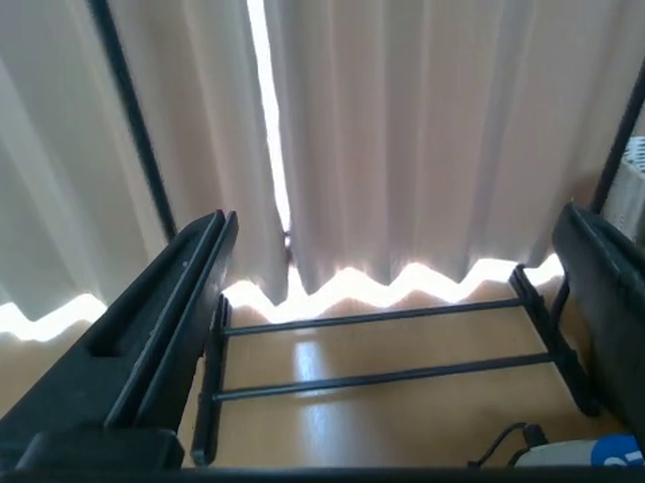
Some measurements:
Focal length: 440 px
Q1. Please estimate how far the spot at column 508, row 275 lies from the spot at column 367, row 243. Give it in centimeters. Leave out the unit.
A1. 39.0

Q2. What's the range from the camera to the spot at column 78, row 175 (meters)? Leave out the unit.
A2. 0.852

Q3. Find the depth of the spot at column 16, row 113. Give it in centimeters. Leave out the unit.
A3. 76.9

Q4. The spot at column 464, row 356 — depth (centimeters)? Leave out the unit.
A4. 93.2

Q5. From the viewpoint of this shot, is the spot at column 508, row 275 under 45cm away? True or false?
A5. false

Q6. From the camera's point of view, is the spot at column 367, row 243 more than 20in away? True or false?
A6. true

